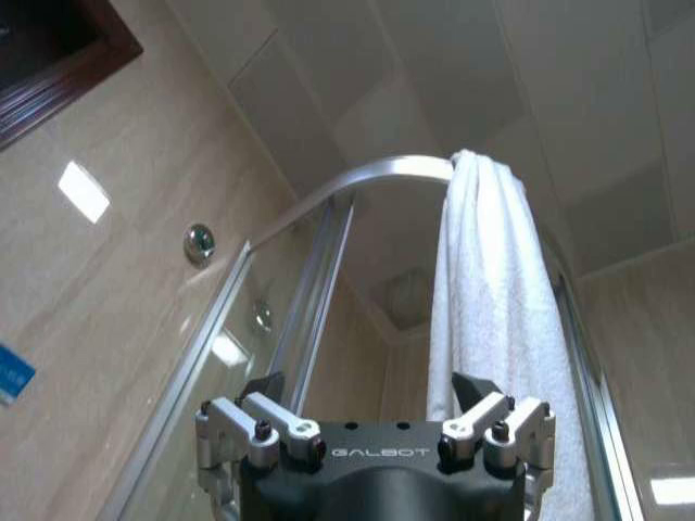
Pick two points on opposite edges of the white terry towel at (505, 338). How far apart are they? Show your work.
Real size ≈ 20.3 cm
Edges: (430, 352), (561, 329)
Size in pixels = √((561 − 430)² + (352 − 329)²) = 133 px
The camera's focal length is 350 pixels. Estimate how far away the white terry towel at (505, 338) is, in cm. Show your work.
Depth = focal length × real size ÷ size in pixels = 350 × 20.3 ÷ 133 = 53.4 cm
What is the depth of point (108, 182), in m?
0.90
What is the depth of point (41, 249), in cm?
75.8
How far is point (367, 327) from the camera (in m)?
1.71
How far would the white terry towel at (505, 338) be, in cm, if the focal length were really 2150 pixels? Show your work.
Depth = focal length × real size ÷ size in pixels = 2150 × 20.3 ÷ 133 = 328.2 cm
